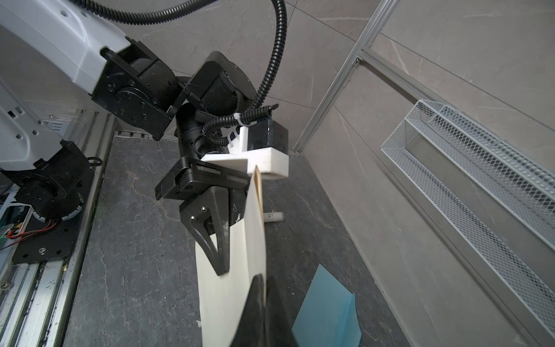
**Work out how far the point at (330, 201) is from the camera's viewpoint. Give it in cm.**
Around 75.3 centimeters.

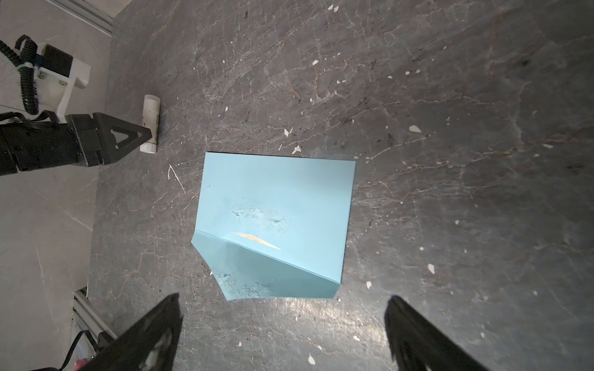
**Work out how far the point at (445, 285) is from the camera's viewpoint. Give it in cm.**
Around 15.7 centimeters.

